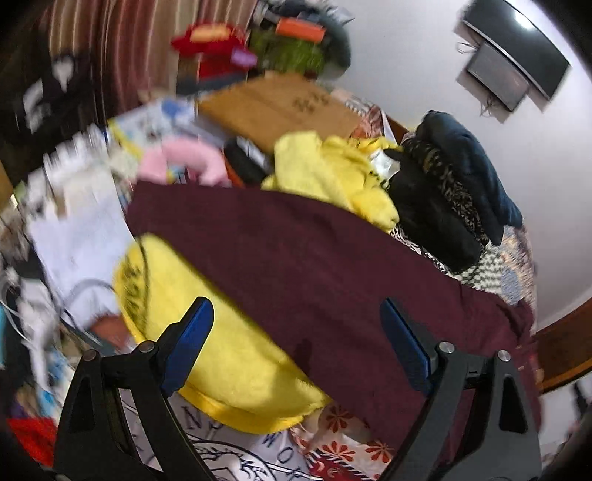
The spot at (326, 151) is at a depth of 0.42 metres.
Straight-line distance, the spot at (326, 151) to the spot at (152, 247): 0.35 metres.
The estimated depth of the spot at (430, 87) from the camera is 1.07 metres.
The image puts the spot at (462, 255) at a depth of 0.33 metres.
Measured point to point, the spot at (270, 133) and the spot at (462, 255) are 0.46 metres apart.
The distance of the spot at (272, 85) from the spot at (420, 71) is about 1.19 metres.
Along the camera's viewing axis, the spot at (152, 247) is 0.19 metres out.
